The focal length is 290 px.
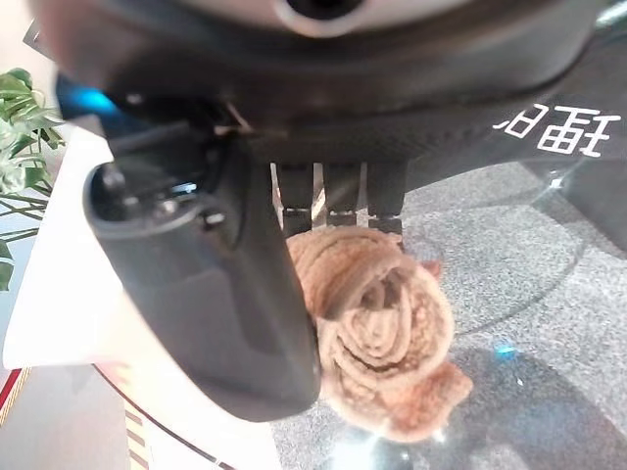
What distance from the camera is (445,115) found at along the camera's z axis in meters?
0.06

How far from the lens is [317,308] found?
88mm

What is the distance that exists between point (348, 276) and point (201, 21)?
6.8 centimetres

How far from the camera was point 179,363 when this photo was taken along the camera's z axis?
7.1 centimetres

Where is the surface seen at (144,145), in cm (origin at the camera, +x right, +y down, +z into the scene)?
(-3.1, -1.8, 5.5)

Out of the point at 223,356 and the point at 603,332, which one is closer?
the point at 223,356

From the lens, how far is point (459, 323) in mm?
442

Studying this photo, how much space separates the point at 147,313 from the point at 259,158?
0.04m

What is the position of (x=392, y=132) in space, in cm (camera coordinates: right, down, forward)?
(1.6, -2.3, 6.1)

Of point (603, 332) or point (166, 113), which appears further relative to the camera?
point (603, 332)

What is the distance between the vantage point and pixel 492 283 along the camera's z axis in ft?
1.45

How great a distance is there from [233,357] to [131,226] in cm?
3.8

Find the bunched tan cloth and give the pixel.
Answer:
(377, 337)

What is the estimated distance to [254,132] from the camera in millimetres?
60

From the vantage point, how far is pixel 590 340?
37.1cm

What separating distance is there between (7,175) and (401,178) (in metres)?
1.25

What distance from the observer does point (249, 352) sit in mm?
71

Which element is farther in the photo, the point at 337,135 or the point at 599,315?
the point at 599,315
